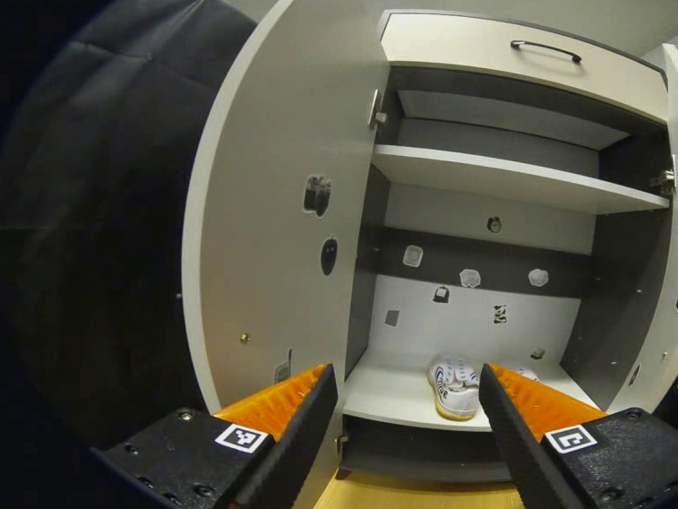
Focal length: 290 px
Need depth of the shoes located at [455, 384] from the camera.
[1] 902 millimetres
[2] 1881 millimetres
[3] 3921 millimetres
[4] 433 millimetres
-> 4
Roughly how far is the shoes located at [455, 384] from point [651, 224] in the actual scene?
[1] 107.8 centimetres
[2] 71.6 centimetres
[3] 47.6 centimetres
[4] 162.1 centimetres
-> 3
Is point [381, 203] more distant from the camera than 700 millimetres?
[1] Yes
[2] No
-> 2
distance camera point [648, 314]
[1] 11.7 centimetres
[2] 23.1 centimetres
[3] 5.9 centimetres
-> 2
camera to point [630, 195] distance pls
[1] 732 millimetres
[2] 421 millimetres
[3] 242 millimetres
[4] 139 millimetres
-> 3
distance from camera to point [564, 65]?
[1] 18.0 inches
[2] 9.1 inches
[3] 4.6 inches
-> 2
